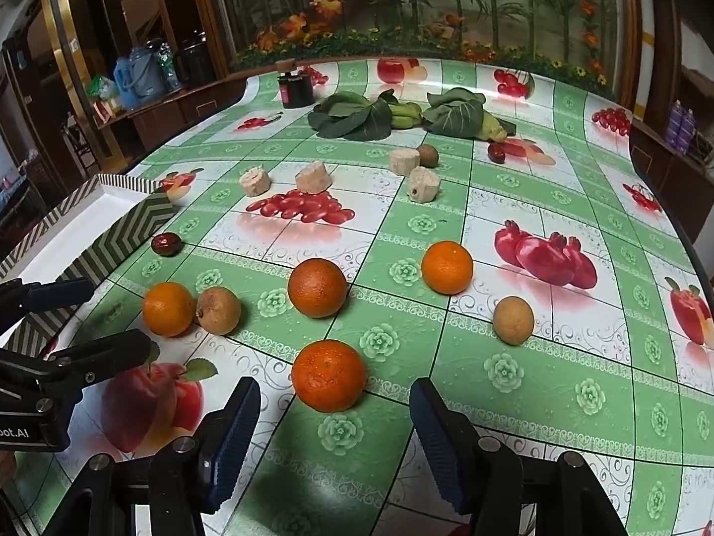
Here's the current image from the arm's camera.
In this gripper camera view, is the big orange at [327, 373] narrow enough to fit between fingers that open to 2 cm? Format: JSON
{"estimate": false}
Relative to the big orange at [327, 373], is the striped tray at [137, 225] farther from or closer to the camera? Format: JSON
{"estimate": "farther"}
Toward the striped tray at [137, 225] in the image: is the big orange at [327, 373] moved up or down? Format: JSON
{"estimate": "up"}
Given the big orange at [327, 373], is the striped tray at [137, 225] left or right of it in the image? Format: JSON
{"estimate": "left"}
